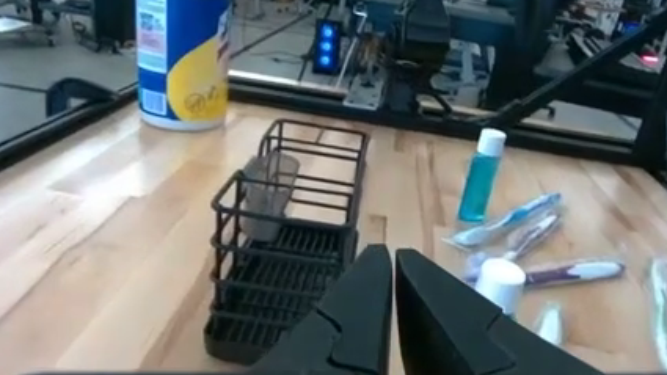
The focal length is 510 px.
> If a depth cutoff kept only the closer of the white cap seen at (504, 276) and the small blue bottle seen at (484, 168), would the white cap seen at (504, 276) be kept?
yes
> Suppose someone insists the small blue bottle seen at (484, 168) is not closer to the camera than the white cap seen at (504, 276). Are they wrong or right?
right
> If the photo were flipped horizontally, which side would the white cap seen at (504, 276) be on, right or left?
left
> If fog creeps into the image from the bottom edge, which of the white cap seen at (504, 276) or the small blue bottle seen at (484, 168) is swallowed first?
the white cap
